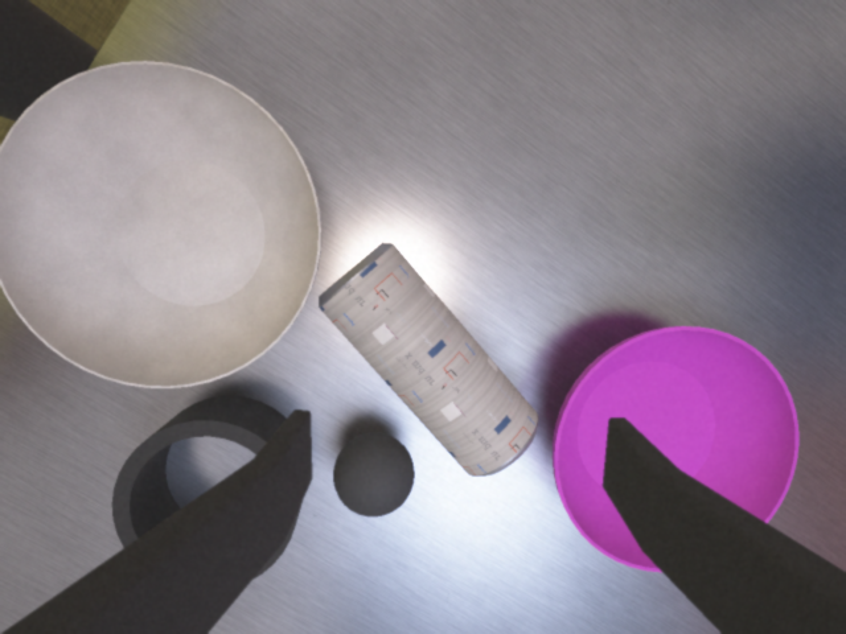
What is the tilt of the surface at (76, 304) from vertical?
about 41 degrees
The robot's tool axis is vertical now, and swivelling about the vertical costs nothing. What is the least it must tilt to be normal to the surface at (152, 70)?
about 84 degrees
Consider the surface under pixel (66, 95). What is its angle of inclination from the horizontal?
about 84 degrees
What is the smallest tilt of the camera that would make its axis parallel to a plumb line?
about 8 degrees
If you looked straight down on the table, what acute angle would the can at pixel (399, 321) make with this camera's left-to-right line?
about 50 degrees
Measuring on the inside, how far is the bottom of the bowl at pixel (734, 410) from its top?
about 3.6 cm
